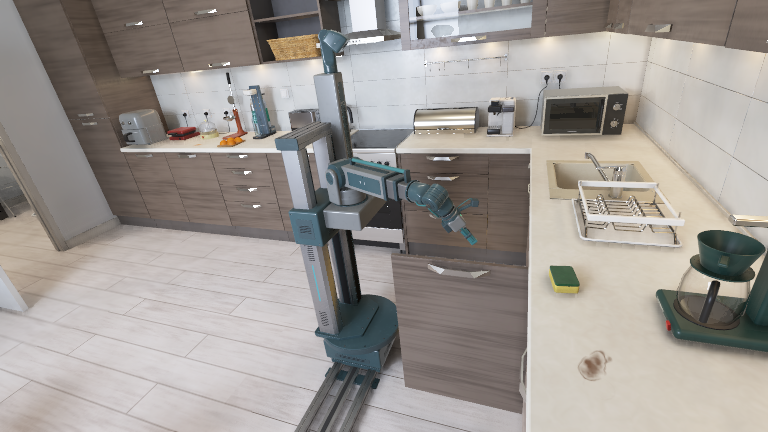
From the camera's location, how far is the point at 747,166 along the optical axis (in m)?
1.245

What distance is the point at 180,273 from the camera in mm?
3103

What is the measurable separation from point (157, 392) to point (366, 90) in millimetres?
2539

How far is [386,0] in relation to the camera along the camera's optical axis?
2735mm

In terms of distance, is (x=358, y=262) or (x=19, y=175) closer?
(x=358, y=262)

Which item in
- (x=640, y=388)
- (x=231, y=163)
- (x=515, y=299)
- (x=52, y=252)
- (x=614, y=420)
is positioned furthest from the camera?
(x=52, y=252)

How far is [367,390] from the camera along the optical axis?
72.55 inches

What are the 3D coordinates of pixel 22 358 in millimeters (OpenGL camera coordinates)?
(-2319, -914, -2356)

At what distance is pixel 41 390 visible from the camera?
6.891ft

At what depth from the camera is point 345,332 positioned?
1.914 metres

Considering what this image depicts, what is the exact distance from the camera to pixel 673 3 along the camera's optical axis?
1122 mm

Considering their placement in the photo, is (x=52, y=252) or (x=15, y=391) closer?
(x=15, y=391)

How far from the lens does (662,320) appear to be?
922 mm

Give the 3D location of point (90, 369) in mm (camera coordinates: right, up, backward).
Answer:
(-1766, -923, -2210)

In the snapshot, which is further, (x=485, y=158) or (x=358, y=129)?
(x=358, y=129)

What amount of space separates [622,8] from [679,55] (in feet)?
1.371

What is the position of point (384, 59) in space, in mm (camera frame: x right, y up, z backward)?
(4, 1248, -2930)

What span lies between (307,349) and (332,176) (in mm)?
1169

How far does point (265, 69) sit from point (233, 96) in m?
0.409

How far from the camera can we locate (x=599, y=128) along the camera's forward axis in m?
2.299

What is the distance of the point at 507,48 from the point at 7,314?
13.911 ft

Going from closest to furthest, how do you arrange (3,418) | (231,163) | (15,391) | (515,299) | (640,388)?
1. (640,388)
2. (515,299)
3. (3,418)
4. (15,391)
5. (231,163)

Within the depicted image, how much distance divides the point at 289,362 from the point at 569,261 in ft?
5.311
